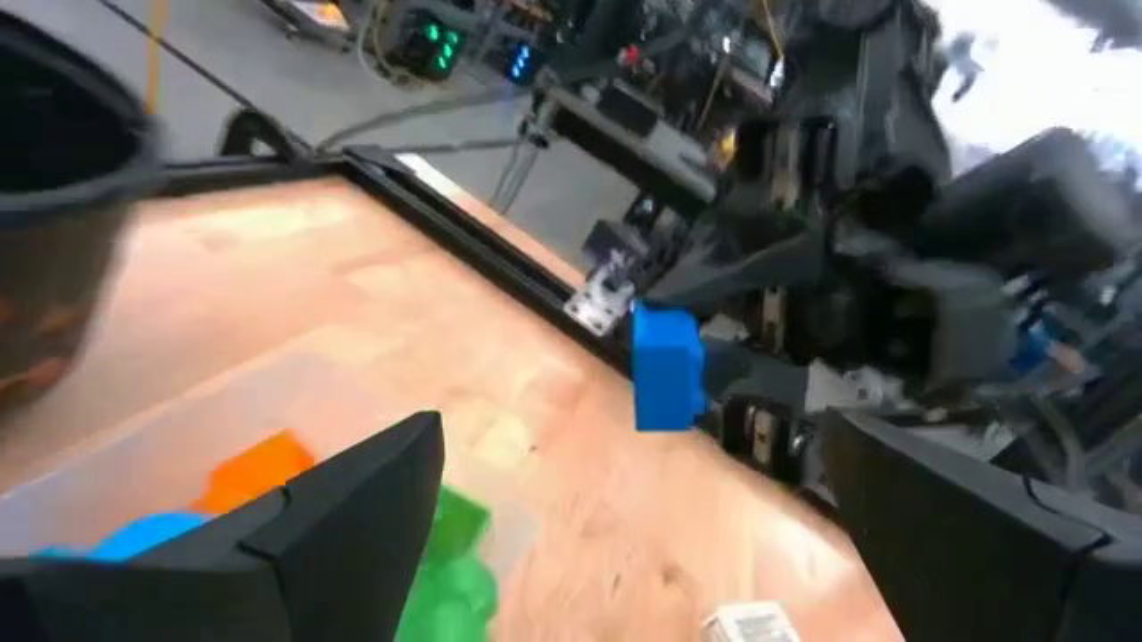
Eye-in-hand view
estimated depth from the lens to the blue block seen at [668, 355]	197 mm.
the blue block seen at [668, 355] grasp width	24 mm.
